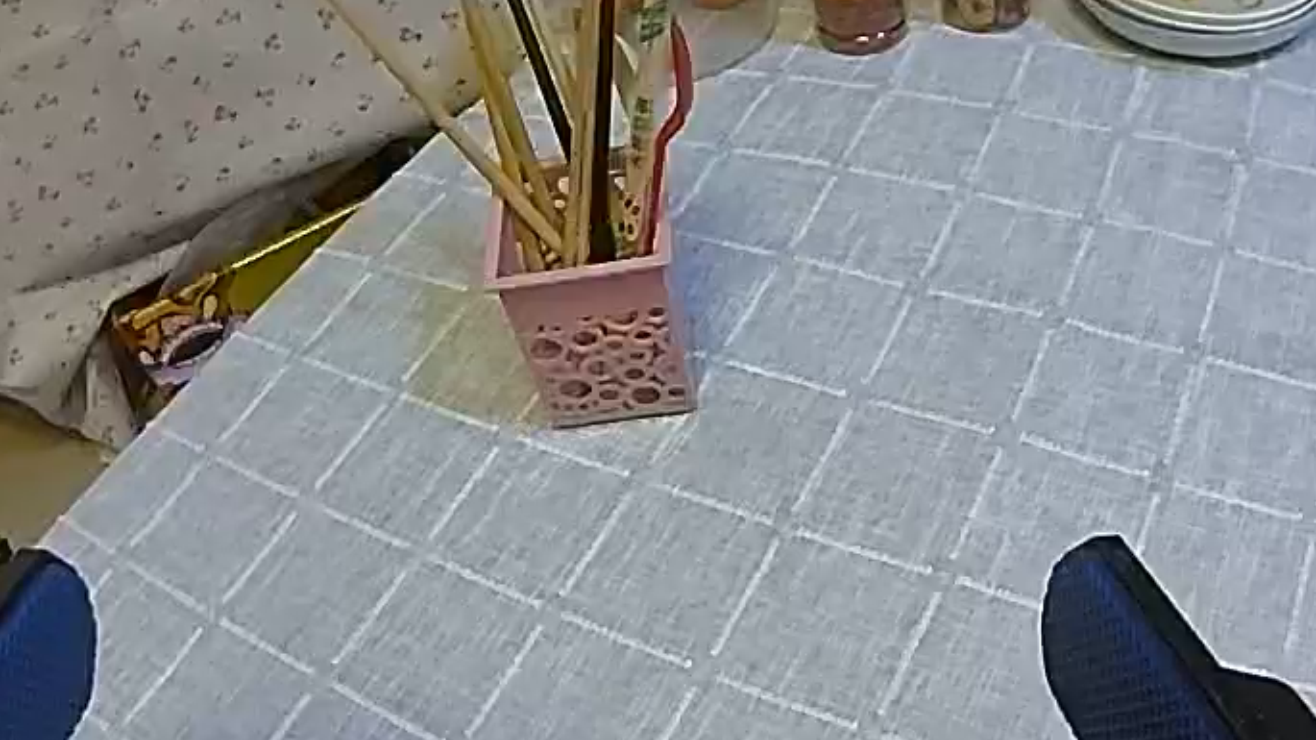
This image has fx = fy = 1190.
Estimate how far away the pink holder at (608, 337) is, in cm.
49.2
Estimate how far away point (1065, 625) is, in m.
0.11
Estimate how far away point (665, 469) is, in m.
0.50
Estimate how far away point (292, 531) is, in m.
0.52
